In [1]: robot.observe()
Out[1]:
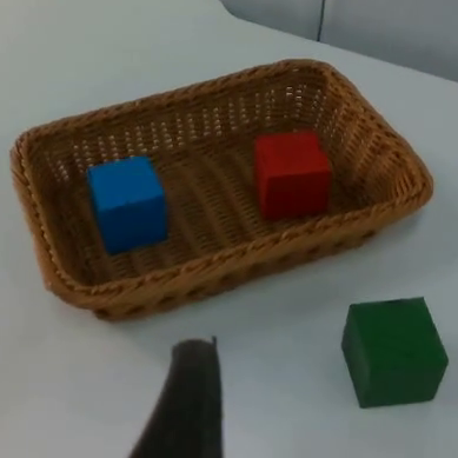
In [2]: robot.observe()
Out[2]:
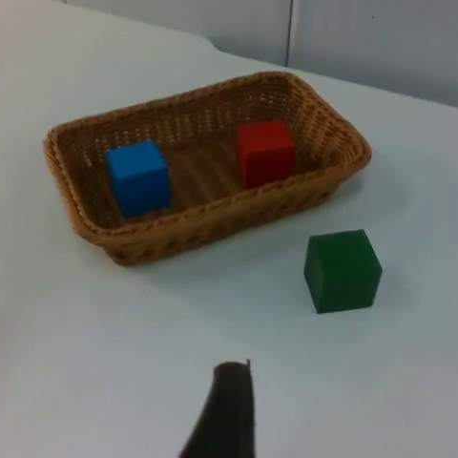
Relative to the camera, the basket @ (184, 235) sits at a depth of 53 centimetres.
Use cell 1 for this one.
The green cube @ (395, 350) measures 7 centimetres across.
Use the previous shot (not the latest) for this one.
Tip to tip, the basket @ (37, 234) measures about 29 centimetres.
